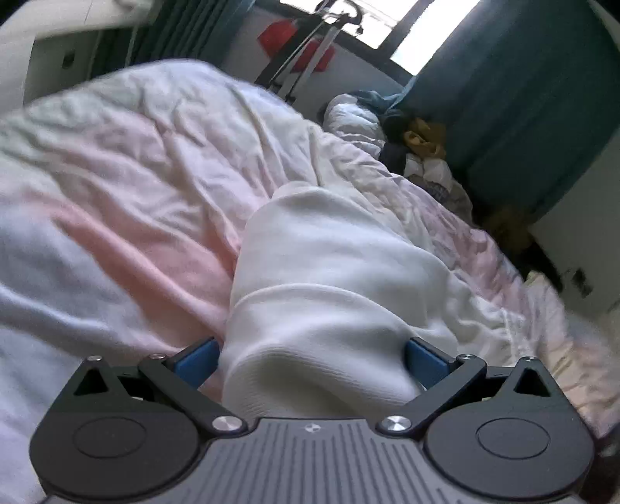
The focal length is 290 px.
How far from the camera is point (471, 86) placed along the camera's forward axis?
3.890ft

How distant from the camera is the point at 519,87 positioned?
44.41 inches

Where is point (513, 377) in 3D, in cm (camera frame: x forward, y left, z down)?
(7.2, -6.4, 3.4)

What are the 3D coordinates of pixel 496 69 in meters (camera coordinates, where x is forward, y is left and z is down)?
(1.086, -1.036, -1.145)

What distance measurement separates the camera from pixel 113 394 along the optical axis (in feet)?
0.205

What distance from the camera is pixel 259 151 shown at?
379mm

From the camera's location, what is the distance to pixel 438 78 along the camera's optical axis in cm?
115.6

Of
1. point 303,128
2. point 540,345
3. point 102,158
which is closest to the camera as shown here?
point 102,158

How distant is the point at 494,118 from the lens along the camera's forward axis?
130.5cm

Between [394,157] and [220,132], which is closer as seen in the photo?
[220,132]

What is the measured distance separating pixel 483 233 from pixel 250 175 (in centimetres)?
67.8

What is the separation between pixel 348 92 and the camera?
1.360 meters

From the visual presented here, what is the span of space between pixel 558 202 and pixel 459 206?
129.6cm

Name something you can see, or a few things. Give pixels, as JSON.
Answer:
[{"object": "white garment", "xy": [329, 279]}]

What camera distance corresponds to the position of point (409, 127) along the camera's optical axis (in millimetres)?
1188

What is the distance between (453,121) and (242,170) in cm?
155.6

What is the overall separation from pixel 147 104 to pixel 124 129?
2.81 inches

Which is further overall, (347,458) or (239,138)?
(239,138)
